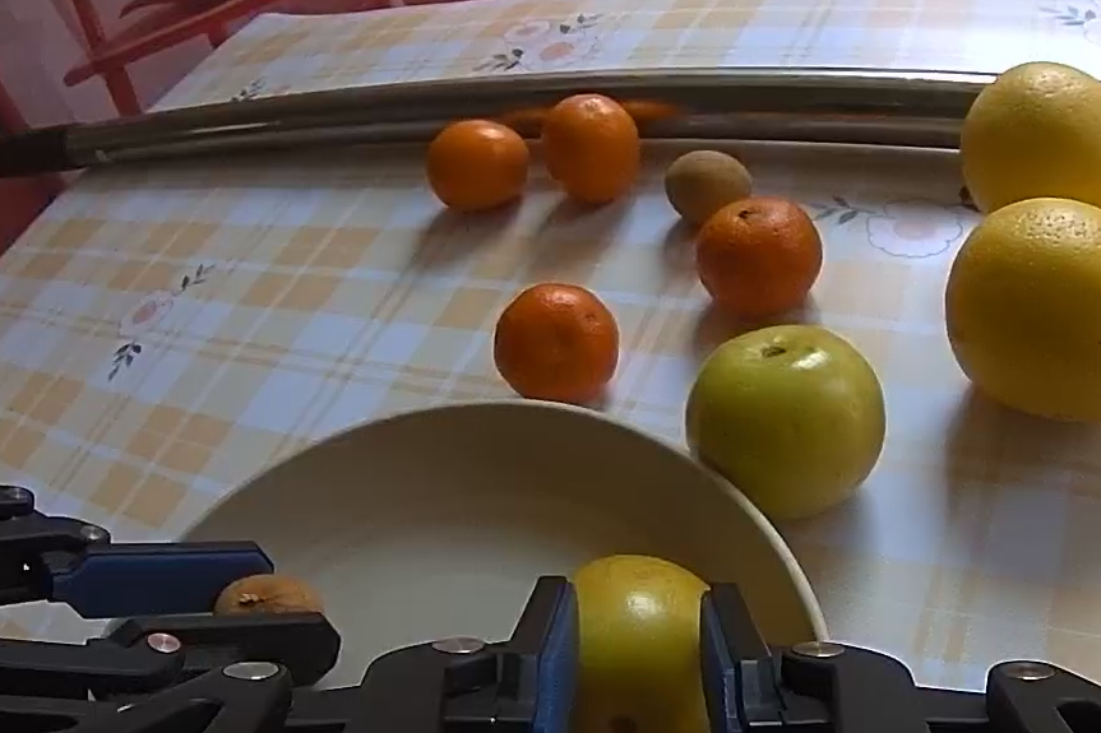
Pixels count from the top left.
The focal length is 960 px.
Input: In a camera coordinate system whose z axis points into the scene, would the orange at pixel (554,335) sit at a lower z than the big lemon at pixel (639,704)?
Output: No.
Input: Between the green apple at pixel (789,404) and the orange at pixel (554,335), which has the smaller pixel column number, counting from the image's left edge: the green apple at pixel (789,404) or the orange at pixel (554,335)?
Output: The orange.
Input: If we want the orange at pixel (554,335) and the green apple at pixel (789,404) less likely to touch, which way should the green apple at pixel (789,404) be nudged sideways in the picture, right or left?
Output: Right.
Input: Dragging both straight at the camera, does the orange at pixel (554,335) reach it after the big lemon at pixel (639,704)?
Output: Yes.
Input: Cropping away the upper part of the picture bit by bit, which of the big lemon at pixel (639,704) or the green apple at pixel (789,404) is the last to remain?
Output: The big lemon.
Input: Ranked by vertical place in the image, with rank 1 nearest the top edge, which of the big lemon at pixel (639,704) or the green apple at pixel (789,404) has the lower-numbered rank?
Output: The green apple.
